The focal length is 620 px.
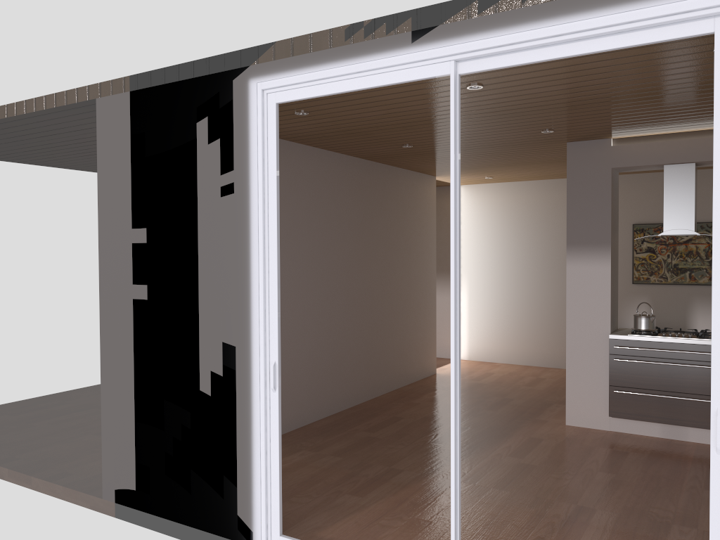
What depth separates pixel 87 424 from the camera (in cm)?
610

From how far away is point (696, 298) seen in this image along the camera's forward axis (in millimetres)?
7976

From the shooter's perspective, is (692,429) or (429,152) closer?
(692,429)

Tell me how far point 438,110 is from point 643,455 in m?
3.24

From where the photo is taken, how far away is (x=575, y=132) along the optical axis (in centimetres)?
542

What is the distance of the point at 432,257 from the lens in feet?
27.7

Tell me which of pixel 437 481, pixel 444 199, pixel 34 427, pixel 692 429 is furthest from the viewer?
pixel 444 199

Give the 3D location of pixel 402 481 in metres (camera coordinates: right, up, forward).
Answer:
(0.31, -1.54, 4.52)

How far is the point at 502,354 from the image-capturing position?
9340mm

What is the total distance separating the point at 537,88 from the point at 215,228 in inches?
86.6

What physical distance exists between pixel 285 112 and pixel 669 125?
314 centimetres

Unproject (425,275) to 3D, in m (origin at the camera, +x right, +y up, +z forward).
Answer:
(0.87, -0.07, 8.27)

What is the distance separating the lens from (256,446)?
350cm

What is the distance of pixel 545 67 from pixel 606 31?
3.37 feet

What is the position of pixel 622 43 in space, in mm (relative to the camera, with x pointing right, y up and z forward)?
(1053, 906, 2499)

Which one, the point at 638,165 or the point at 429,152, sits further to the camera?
the point at 429,152

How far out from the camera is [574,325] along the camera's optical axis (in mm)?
5921

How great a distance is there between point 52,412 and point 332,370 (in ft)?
9.85

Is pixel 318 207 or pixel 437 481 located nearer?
pixel 437 481

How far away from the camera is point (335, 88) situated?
126 inches

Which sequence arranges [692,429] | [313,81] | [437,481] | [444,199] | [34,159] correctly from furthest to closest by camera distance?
[444,199] > [34,159] > [692,429] > [437,481] > [313,81]

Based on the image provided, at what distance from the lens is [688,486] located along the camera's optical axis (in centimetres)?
441

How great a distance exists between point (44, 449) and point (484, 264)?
637 cm
